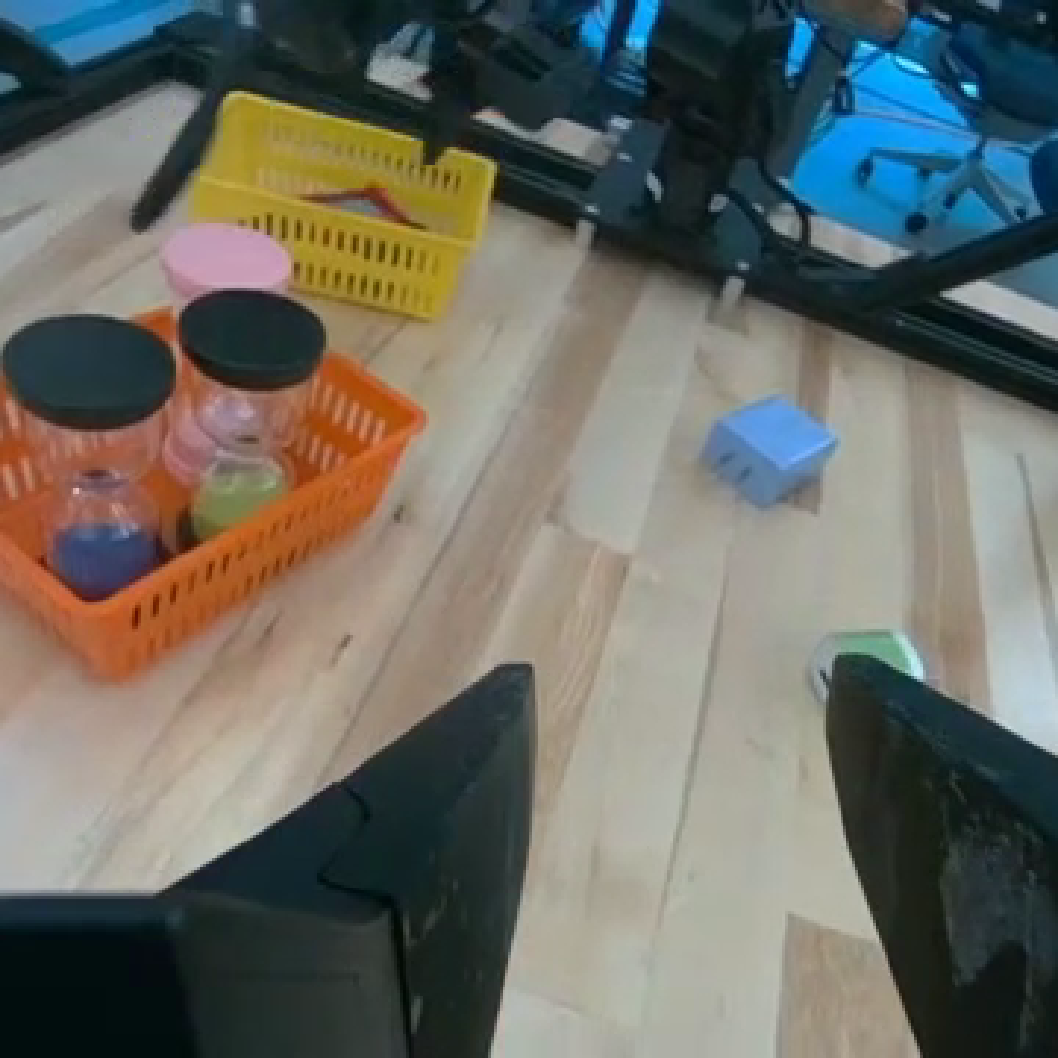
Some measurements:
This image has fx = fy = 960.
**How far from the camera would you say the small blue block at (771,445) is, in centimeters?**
Approximately 48.4 centimeters.

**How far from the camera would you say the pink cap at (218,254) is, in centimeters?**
Approximately 33.5 centimeters.

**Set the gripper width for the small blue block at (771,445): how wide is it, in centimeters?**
Approximately 5.3 centimeters.

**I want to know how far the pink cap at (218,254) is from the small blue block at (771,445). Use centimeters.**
Approximately 27.1 centimeters.

